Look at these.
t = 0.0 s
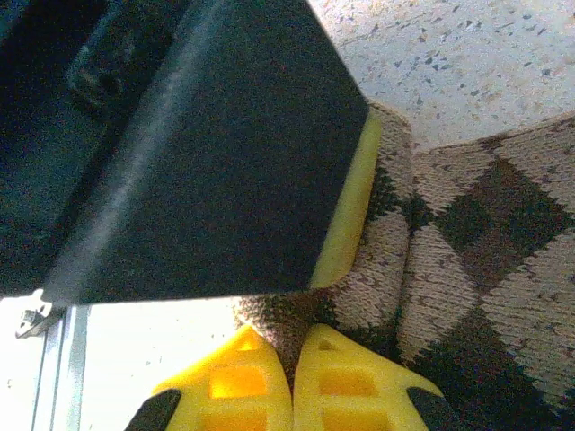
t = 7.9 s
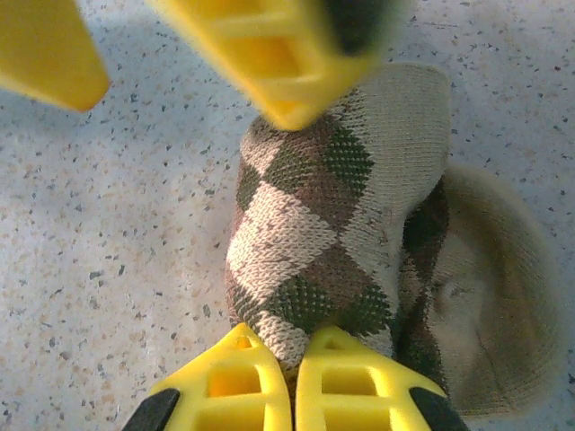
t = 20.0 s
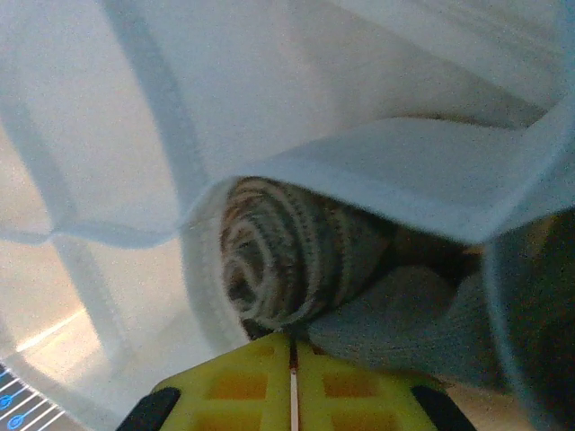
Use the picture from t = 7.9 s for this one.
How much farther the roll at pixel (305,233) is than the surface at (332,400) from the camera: 2.4 cm.
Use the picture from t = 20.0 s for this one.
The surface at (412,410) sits 5.6 cm from the camera.
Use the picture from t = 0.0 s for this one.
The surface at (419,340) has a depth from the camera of 9.7 cm.
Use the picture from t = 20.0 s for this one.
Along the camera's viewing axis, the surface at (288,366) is 7.2 cm out.
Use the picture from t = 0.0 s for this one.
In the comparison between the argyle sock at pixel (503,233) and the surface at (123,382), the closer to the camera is the argyle sock at pixel (503,233).
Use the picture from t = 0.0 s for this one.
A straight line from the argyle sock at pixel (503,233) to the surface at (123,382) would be 18.7 cm long.
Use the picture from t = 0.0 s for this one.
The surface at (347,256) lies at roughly 8.7 cm from the camera.
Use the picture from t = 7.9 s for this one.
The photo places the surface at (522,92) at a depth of 14.8 cm.
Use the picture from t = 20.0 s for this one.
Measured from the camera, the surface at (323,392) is 6.2 cm away.
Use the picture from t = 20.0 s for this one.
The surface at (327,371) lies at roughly 7.0 cm from the camera.
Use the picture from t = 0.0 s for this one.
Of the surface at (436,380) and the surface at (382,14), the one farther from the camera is the surface at (382,14).
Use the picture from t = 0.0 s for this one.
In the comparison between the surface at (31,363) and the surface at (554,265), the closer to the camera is the surface at (554,265).
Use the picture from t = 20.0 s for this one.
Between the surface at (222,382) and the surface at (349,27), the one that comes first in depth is the surface at (222,382).
